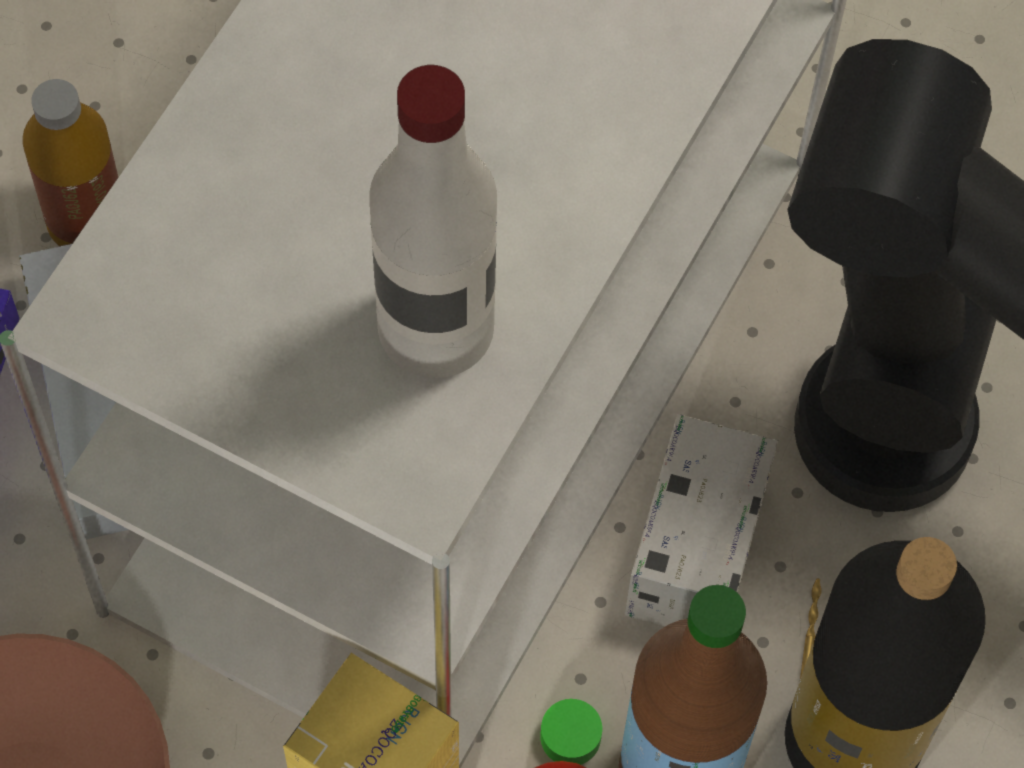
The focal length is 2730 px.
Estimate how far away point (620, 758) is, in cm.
170.1
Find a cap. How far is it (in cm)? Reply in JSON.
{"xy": [571, 731], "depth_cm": 172.0}
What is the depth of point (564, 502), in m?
1.79
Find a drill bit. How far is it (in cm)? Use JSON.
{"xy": [812, 621], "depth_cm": 176.7}
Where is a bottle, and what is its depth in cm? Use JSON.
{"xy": [696, 690], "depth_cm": 151.5}
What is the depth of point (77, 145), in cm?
176.4
